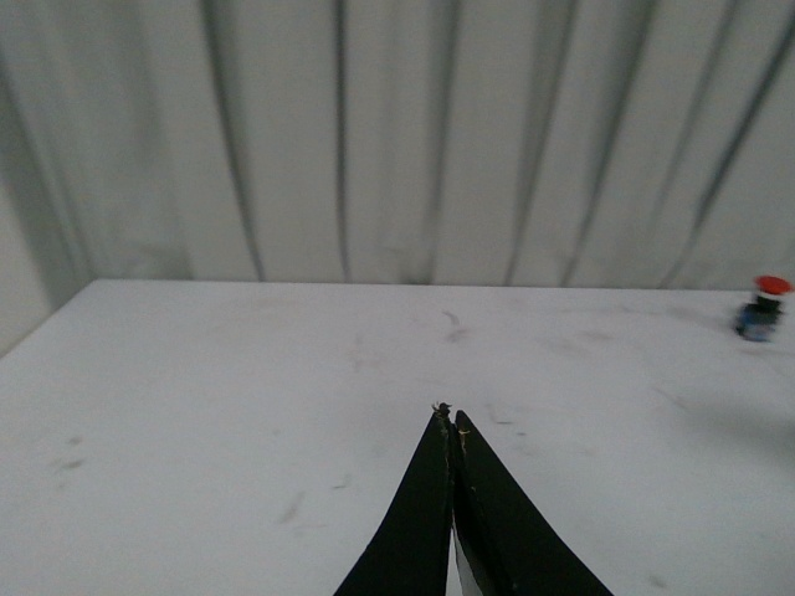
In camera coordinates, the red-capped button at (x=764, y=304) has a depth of 58.2 centimeters.
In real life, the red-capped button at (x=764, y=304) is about 8.2 centimeters long.
